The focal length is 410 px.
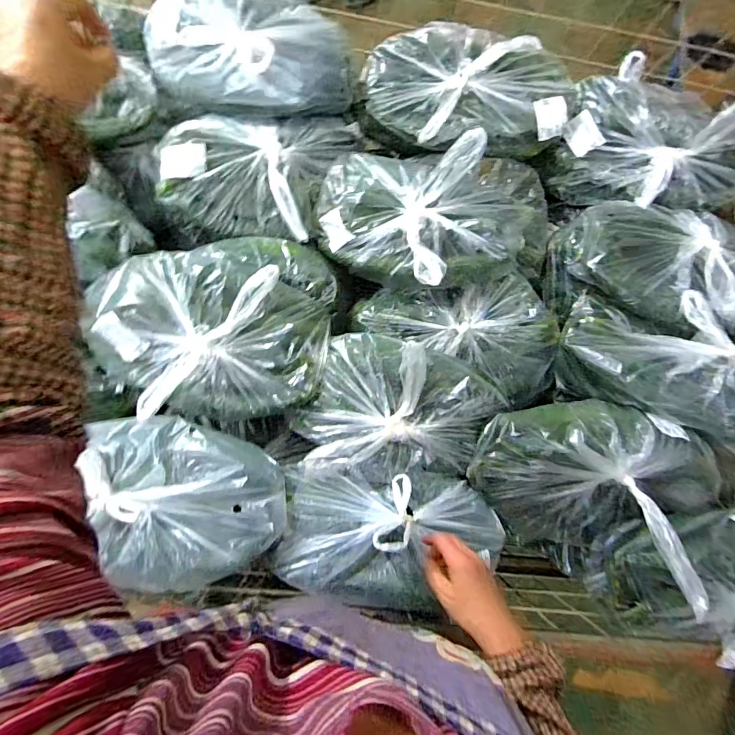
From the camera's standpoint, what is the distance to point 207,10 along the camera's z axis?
657mm

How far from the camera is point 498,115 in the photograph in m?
0.748

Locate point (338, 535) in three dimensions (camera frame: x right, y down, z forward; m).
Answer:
(-0.039, 0.226, 0.550)

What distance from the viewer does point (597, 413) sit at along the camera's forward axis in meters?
0.590

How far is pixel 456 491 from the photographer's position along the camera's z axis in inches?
23.56

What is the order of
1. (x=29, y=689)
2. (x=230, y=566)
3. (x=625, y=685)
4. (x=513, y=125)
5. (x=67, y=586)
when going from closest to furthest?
(x=29, y=689), (x=67, y=586), (x=230, y=566), (x=513, y=125), (x=625, y=685)

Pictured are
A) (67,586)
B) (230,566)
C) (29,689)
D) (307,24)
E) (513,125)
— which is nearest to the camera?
(29,689)

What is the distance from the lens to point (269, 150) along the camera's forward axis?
0.682m

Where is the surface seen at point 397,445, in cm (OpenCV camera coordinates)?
(4.3, 11.2, 58.6)

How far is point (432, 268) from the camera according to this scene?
624 millimetres

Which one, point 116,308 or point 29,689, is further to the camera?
point 116,308

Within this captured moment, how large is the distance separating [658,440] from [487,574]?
34.8 centimetres

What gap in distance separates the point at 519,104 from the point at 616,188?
233 millimetres

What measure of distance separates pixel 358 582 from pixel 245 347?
35.5 centimetres

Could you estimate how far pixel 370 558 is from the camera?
0.540 metres

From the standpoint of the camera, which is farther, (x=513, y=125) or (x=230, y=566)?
(x=513, y=125)

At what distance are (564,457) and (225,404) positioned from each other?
18.70 inches

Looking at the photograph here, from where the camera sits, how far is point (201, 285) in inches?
23.37

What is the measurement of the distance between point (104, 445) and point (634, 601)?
0.716 m

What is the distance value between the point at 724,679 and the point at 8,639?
1.835 m

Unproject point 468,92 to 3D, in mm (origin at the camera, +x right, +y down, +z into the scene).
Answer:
(184, -499, 744)

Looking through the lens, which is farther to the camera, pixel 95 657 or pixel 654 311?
pixel 654 311

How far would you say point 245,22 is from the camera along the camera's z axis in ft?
2.165
